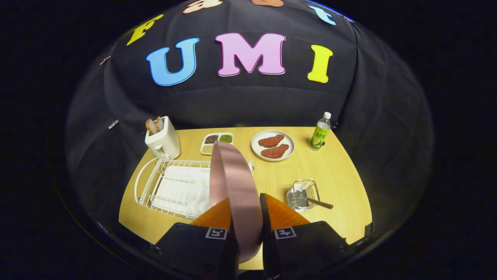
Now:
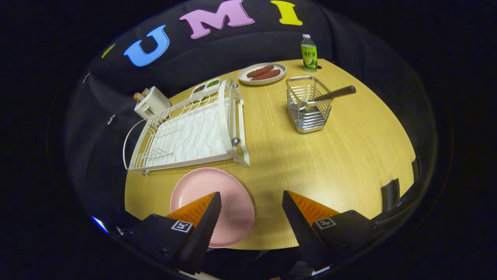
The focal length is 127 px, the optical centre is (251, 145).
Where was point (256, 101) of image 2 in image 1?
[262, 177]
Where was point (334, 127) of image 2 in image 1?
[314, 210]
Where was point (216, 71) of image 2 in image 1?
[230, 119]
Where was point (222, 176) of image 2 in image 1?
hidden
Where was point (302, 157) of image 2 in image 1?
hidden
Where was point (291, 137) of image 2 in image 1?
hidden
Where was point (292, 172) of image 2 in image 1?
hidden
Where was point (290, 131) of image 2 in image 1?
hidden
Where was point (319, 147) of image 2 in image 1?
hidden
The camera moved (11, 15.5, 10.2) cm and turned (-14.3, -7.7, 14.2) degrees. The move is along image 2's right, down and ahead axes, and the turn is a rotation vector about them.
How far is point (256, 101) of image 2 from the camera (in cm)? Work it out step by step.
In image 1: (262, 177)
Lens distortion: too large to triangulate
Depth ≈ 37.2 cm
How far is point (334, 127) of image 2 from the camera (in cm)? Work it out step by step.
In image 1: (314, 210)
Lens distortion: too large to triangulate
Depth ≈ 24.9 cm
